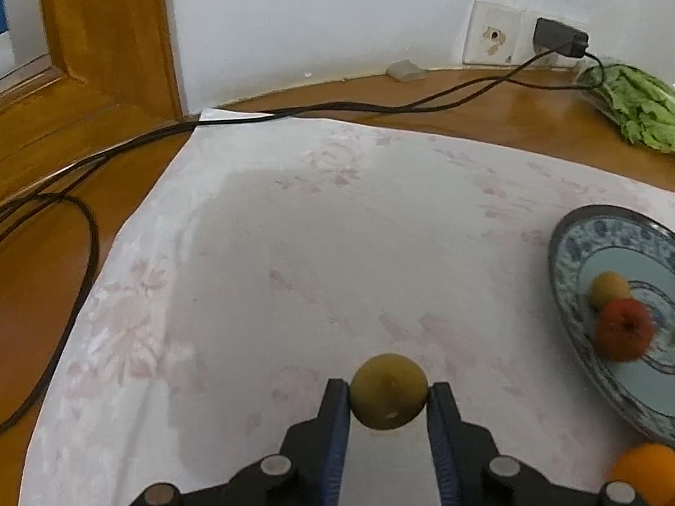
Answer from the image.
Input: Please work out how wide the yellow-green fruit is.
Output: 2.5 centimetres.
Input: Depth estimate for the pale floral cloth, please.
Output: 19.6 centimetres.
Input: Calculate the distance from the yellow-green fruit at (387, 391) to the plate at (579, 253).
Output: 16.6 centimetres.
